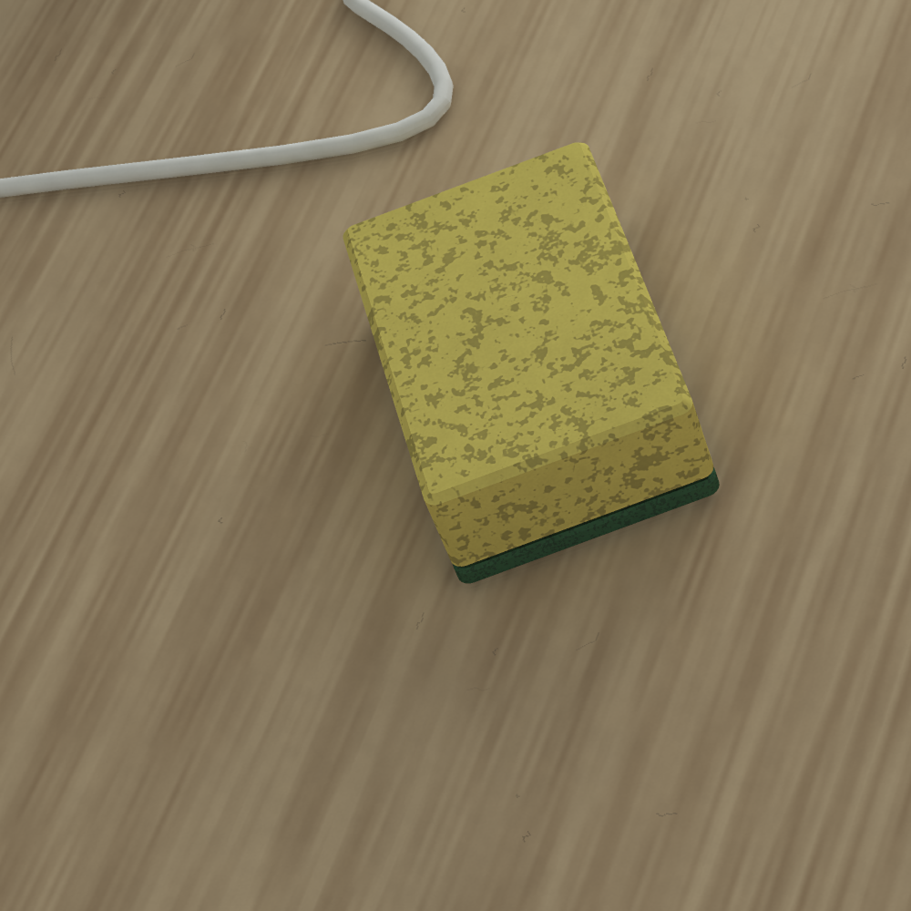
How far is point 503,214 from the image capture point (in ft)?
2.76

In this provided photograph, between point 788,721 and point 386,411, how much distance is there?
161 mm

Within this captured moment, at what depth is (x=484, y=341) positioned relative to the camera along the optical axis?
2.663 ft

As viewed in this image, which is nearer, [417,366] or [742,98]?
[417,366]

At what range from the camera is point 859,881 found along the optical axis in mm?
715

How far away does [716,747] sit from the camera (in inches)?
29.55

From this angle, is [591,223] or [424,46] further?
[424,46]

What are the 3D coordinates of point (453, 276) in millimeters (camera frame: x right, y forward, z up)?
(-1, 831, 47)

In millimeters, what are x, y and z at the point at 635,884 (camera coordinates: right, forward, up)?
(41, 731, -99)

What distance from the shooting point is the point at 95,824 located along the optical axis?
2.582 feet

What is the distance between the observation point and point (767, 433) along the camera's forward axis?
81.1 cm

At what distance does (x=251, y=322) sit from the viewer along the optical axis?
0.89 meters

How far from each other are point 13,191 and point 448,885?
1.000 feet

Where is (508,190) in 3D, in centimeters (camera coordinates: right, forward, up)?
(1.4, 84.6, 7.1)

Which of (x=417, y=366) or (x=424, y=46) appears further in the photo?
(x=424, y=46)

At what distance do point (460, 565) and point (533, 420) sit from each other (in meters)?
0.04

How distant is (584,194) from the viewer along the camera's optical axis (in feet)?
2.75

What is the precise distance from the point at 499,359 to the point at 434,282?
37 millimetres

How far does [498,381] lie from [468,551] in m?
0.04

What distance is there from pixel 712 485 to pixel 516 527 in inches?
2.02

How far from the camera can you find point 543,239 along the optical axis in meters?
0.83
